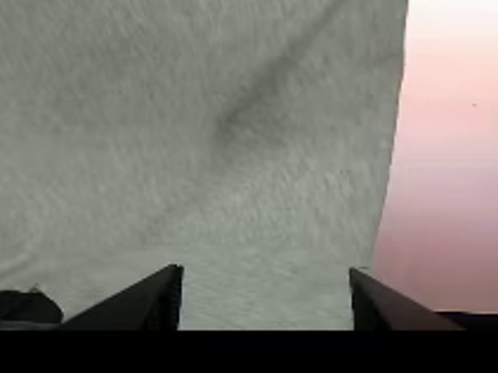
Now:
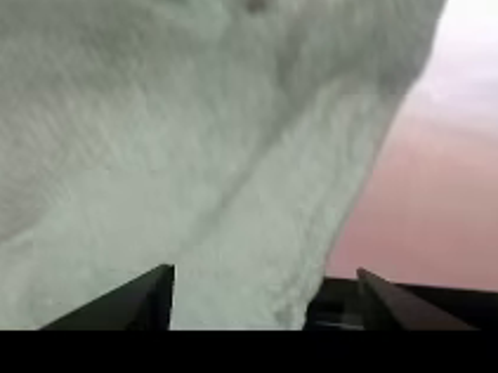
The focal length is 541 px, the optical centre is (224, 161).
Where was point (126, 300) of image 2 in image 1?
on the gripper
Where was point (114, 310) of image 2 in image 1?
on the gripper
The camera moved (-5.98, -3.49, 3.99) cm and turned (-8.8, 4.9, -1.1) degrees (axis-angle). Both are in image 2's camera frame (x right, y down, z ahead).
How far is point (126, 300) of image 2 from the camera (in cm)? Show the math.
Match in image 1: it moves with the camera, so can't triangulate
Estimated depth: about 14.8 cm
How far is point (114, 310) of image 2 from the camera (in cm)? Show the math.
Match in image 1: it moves with the camera, so can't triangulate
Estimated depth: about 14.0 cm
